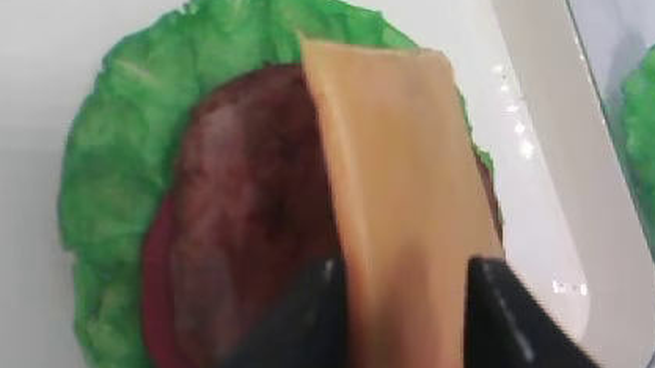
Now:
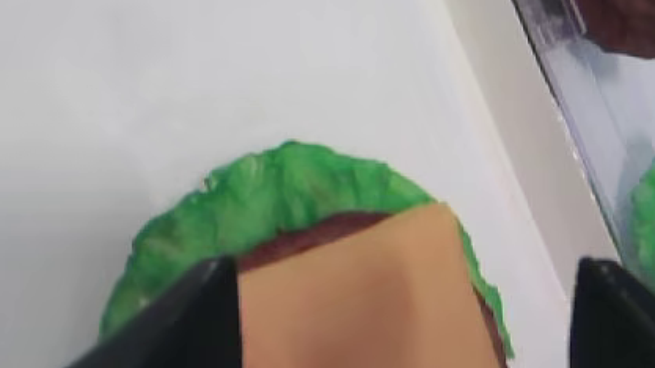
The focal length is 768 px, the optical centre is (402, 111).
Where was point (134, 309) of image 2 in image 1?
[104, 129]
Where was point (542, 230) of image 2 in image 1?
[532, 112]
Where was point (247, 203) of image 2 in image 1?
[230, 35]
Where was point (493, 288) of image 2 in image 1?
[486, 154]
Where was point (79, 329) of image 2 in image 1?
[41, 157]
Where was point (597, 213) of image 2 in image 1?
[591, 93]
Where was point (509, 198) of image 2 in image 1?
[500, 77]
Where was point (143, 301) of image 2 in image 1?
[116, 126]
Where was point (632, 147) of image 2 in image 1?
[624, 41]
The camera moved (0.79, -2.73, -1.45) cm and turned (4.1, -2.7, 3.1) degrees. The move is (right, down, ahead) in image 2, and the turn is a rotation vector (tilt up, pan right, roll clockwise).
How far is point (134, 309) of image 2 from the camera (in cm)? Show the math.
In image 1: (104, 129)
Lens distortion: small
Corrected for the turn = (104, 129) rotated by (-4.1, 2.7, -3.1) degrees = (146, 198)
Parallax in y = 198 − 309 = -111 px
Pixels from centre = 198 − 111 = 87 px
Depth = (focal length × move down − pixels from centre × move ahead) / parallax = (768 × (-2.73) − 87 × (-1.45)) / (-111) = (-2096.64 − (-126.15)) / (-111) = -1970.49 / (-111) = 17.8 cm
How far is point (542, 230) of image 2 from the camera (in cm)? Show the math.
In image 1: (532, 112)
Lens distortion: small
Corrected for the turn = (532, 112) rotated by (-4.1, 2.7, -3.1) degrees = (571, 159)
Parallax in y = 159 − 230 = -71 px
Pixels from centre = 159 − 111 = 48 px
Depth = (focal length × move down − pixels from centre × move ahead) / parallax = (768 × (-2.73) − 48 × (-1.45)) / (-71) = (-2096.64 − (-69.6)) / (-71) = -2027.04 / (-71) = 28.5 cm
